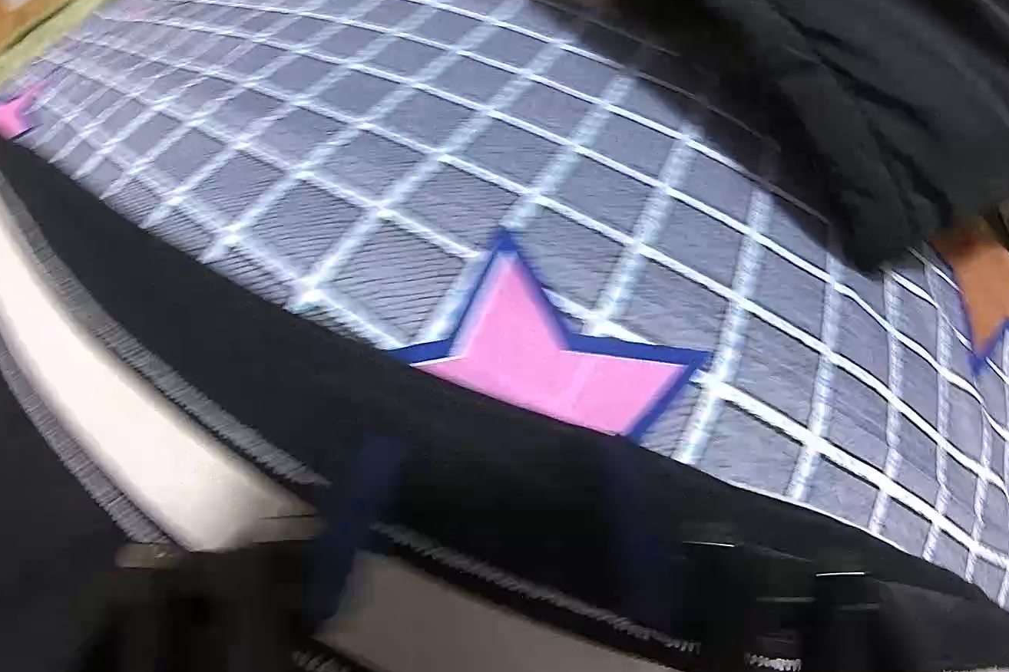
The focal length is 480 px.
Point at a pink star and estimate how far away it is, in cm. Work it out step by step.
Pixel: (509, 347)
Edges: (466, 303), (656, 416)
Size in pixels = sqrt((656 - 466)**2 + (416 - 303)**2) = 221 px
Actual size ~ 6.6 cm
Depth = focal length * actual size / size in pixels = 480 * 6.6 / 221 = 14.3 cm
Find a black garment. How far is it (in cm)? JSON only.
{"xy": [855, 45], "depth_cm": 13.2}
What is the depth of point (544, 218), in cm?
16.5
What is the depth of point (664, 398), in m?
0.133
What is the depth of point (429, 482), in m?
0.110
